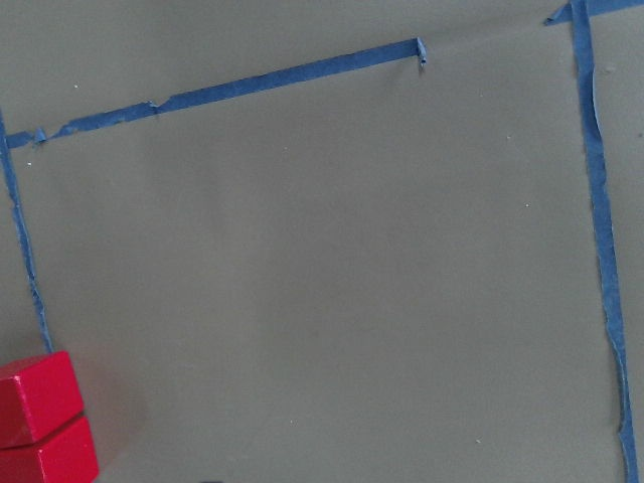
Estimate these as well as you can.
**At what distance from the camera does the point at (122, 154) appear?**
I'd say 32.9 centimetres.

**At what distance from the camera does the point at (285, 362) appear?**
I'd say 32.5 centimetres.

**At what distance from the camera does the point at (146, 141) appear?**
I'd say 32.4 centimetres.

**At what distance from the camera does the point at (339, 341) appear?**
I'd say 31.6 centimetres.

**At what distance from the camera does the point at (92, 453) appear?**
I'd say 35.9 centimetres.

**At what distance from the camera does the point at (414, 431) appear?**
I'd say 31.3 centimetres.

